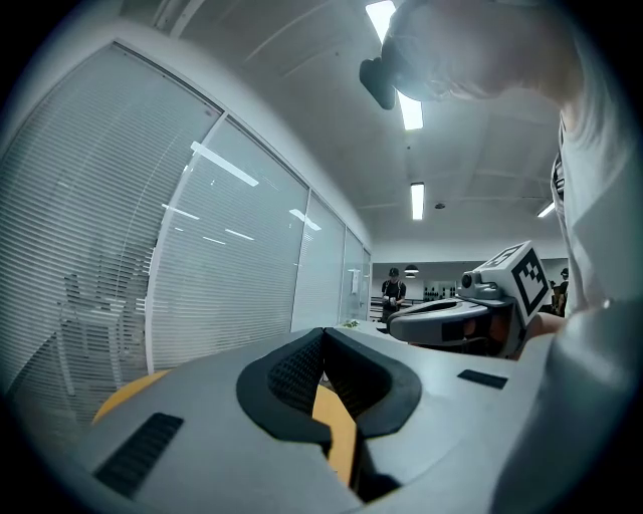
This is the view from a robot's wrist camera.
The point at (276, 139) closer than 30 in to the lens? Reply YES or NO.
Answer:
NO
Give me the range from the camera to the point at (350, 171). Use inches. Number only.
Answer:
112.9
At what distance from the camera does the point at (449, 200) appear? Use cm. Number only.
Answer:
314.5
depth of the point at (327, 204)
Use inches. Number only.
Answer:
82.7
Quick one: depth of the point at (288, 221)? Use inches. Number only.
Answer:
57.4
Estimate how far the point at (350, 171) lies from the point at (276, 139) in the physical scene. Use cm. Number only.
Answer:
199.5
